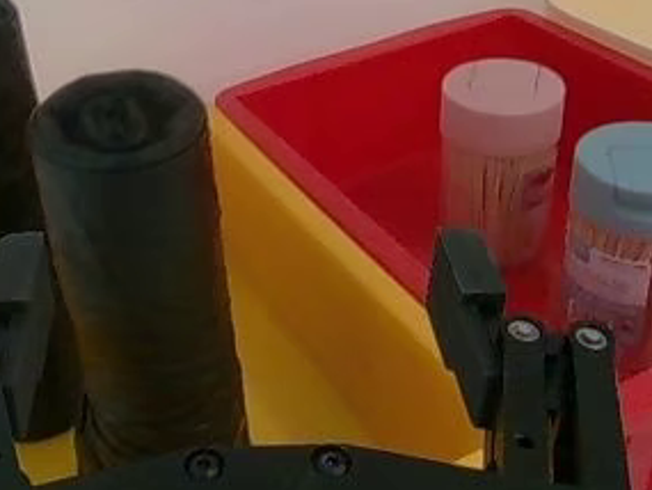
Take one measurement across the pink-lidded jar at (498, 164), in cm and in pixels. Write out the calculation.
Real size ≈ 4.8 cm
Edge pixels: (442, 157), (553, 171)
Size in pixels = √((553 - 442)² + (171 - 157)²) = 112 px
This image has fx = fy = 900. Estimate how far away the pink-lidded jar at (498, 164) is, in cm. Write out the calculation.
Depth = focal length × real size / size in pixels = 900 × 4.8 / 112 = 38.6 cm
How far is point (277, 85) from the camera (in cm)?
43.4
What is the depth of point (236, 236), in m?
0.424
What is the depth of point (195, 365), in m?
0.248
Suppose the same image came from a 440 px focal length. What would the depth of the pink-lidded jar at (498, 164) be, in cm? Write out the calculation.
Depth = focal length × real size / size in pixels = 440 × 4.8 / 112 = 18.9 cm
